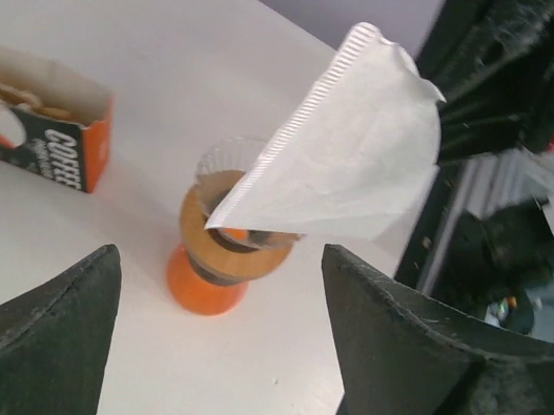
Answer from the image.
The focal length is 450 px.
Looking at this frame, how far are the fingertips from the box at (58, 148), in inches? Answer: 13.3
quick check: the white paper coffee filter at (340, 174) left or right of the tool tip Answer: right
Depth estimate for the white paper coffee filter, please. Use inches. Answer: 7.9
